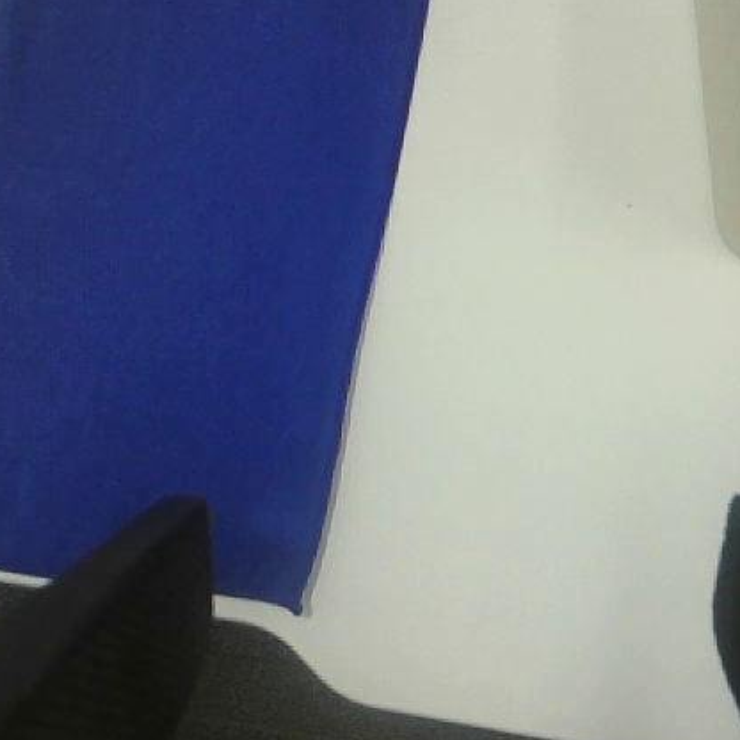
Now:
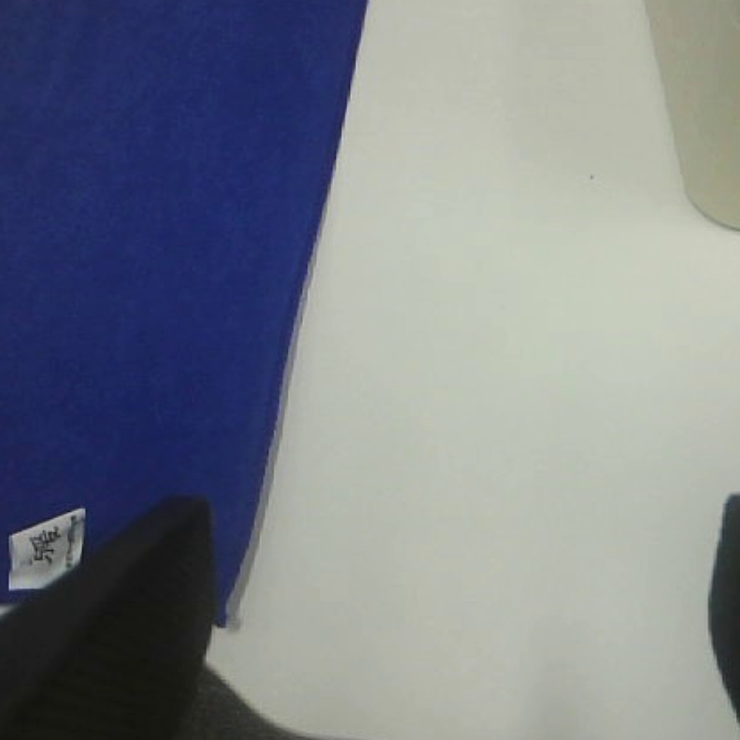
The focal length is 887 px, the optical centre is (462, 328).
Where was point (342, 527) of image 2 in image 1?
[395, 536]
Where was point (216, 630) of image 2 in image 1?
[291, 618]
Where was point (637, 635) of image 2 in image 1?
[638, 642]
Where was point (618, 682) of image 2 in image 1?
[618, 680]
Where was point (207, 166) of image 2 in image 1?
[280, 189]
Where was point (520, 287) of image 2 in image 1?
[557, 317]
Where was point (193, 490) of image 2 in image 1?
[272, 498]
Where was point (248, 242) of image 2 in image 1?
[316, 267]
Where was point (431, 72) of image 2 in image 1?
[485, 90]
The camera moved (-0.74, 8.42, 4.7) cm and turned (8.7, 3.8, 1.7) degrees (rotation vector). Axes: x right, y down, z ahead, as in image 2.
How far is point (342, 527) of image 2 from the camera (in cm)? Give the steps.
Match in image 1: (395, 536)
Lens distortion: small
With the camera's turn undone = (395, 536) rotated by (-8.7, -3.8, -1.7) degrees = (339, 690)
Shift in y = 690 - 527 = 163 px
Pixels from centre = 690 - 328 = 362 px
Depth = (focal length · move down - pixels from centre · move ahead) / shift = (887 · 8.42 - 362 · 4.7) / 163 = (7468.54 - 1701.4) / 163 = 5767.14 / 163 = 35.4 cm
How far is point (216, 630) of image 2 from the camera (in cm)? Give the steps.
Match in image 1: (291, 618)
Lens distortion: small
With the camera's turn undone = (291, 618) rotated by (-8.7, -3.8, -1.7) degrees = (227, 789)
Shift in y = 789 - 630 = 159 px
Pixels from centre = 789 - 328 = 461 px
Depth = (focal length · move down - pixels from centre · move ahead) / shift = (887 · 8.42 - 461 · 4.7) / 159 = (7468.54 - 2166.7) / 159 = 5301.84 / 159 = 33.3 cm
